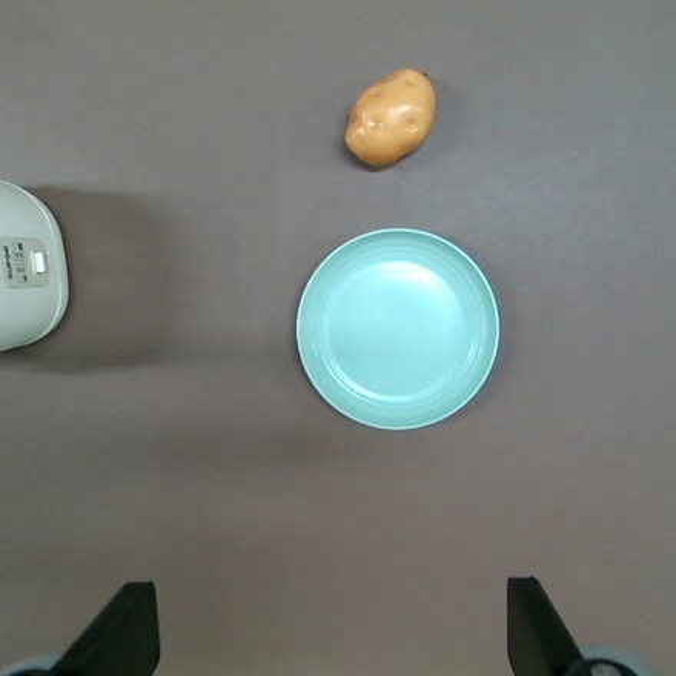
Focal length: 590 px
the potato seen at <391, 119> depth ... 0.51 meters
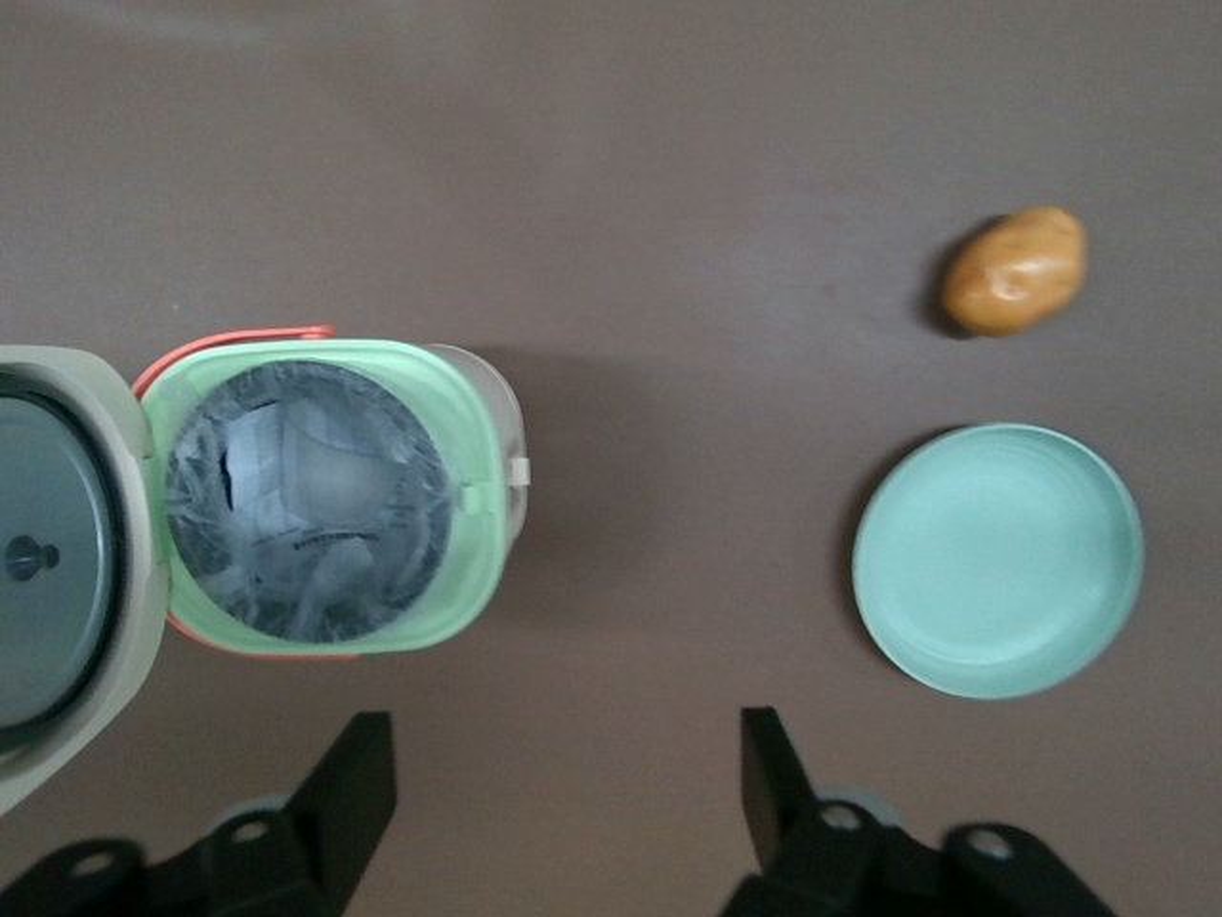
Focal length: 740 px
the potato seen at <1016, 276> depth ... 0.45 meters
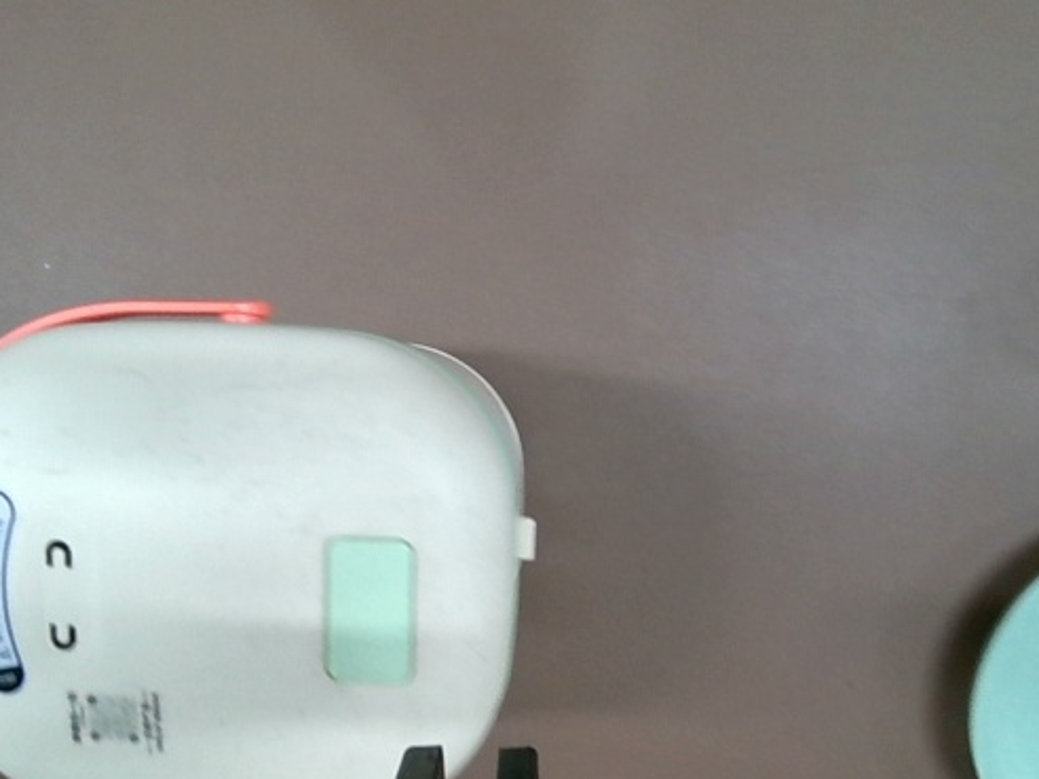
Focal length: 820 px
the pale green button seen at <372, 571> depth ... 0.23 meters
